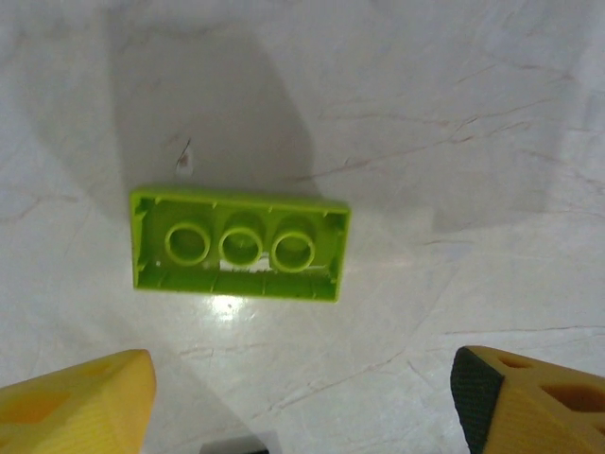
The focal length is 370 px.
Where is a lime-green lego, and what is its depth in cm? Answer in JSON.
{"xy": [200, 240], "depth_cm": 11.4}
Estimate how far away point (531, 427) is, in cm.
6.4
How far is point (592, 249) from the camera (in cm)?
13.2
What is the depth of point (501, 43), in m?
0.108
